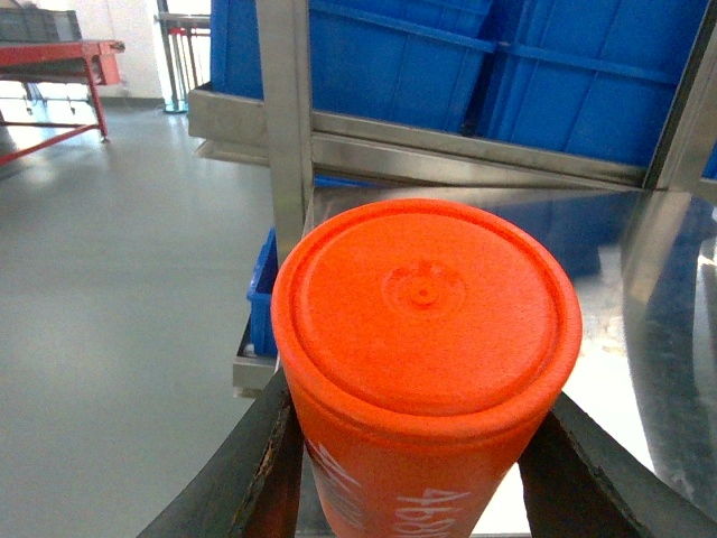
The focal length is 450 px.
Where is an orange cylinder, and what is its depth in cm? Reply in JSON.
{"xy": [427, 319], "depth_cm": 6.7}
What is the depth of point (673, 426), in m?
0.310
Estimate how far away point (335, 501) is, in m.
0.088
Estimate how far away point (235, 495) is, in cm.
6.2
